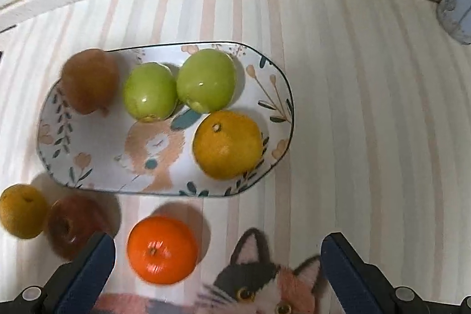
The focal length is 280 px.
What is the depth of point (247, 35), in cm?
30.4
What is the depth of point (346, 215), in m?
0.244
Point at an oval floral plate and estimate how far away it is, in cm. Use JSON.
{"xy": [83, 168], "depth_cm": 27.6}
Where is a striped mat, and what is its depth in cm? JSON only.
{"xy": [377, 123], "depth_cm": 26.1}
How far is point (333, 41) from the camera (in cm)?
28.9
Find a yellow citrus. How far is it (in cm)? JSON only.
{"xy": [227, 144], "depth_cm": 20.9}
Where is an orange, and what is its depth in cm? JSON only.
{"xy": [162, 249], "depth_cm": 21.1}
